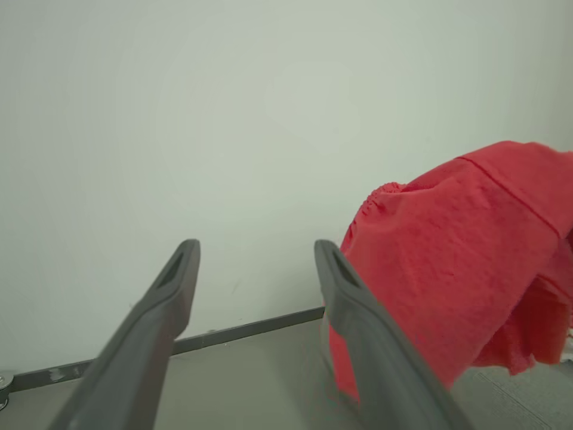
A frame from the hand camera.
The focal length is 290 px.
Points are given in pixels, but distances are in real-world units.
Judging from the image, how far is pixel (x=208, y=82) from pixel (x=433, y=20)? 653 millimeters
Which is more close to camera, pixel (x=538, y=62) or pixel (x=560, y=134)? Pixel (x=538, y=62)
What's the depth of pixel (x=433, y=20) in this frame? 831 millimeters
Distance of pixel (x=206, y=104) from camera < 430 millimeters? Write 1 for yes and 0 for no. 0
